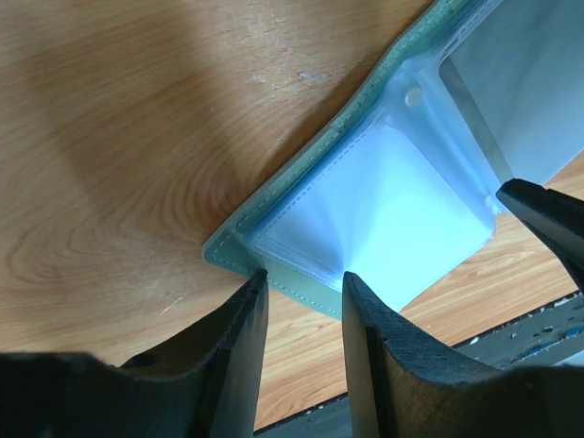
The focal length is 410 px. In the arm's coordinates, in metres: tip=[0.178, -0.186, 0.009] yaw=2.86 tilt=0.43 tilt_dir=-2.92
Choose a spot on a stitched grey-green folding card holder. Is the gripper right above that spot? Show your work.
Stitched grey-green folding card holder: at (228, 254)
Going straight down, the gripper lands at: (300, 274)
Offset right in the image ≈ -0.024 m
Offset up in the image ≈ 0.016 m
Image right, in the arm's axes = (cos(yaw), sin(yaw)) = (cos(2.86), sin(2.86)) = (-0.961, 0.278)
Image up, in the arm's axes = (-sin(yaw), cos(yaw)) = (-0.278, -0.961)
Move = offset right * image right + offset up * image up = -0.024 * (-0.961, 0.278) + 0.016 * (-0.278, -0.961) = (0.019, -0.022) m
Goal = tip + move = (0.178, -0.186) + (0.019, -0.022) = (0.197, -0.208) m
Distance to move = sqrt(0.019^2 + (-0.022)^2) = 0.029 m
Lined up (within 0.02 m)? 0.029 >= 0.02, so no
